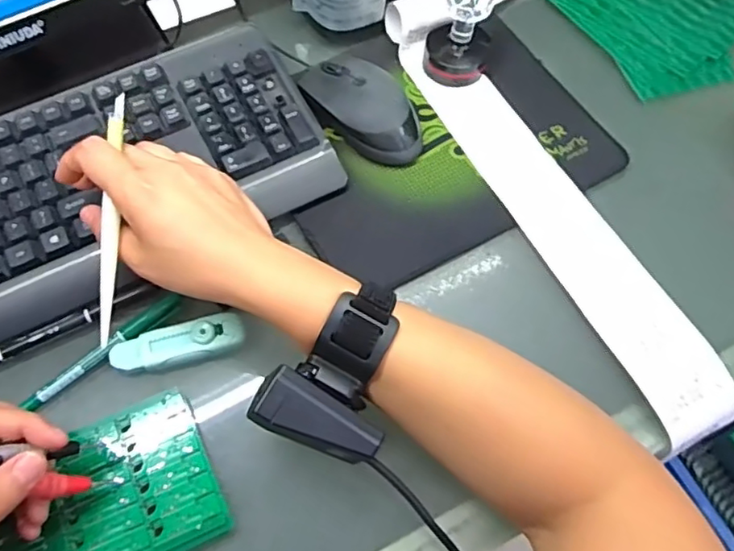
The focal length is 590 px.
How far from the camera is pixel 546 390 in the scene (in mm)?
320

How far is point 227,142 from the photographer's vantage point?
1.402ft

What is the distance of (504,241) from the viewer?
44.3 cm

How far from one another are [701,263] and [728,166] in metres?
0.084

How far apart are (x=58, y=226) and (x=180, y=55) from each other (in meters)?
0.167

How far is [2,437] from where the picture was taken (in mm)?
294

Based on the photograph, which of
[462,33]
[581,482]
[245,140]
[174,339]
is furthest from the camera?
[462,33]

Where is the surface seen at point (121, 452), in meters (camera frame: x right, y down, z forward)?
(-0.153, 0.110, 0.356)

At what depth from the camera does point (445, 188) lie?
46.0 centimetres

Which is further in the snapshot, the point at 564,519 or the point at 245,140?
the point at 245,140

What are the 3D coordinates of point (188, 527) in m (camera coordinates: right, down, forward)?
(-0.104, 0.146, 0.337)

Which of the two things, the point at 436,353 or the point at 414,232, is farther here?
the point at 414,232

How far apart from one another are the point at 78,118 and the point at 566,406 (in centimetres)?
38.5

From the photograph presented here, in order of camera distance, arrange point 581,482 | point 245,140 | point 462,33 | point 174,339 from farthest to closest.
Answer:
point 462,33, point 245,140, point 174,339, point 581,482

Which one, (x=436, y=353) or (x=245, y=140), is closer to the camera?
(x=436, y=353)

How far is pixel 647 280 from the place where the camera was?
431 mm

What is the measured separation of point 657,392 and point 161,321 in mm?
326

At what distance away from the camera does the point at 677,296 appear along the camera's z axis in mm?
437

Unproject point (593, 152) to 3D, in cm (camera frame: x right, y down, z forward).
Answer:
(17.5, -9.7, 48.3)

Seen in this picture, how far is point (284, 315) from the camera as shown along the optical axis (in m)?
0.317

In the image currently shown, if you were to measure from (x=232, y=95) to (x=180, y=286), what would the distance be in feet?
0.595

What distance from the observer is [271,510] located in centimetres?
36.2

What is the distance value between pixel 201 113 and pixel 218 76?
0.034m
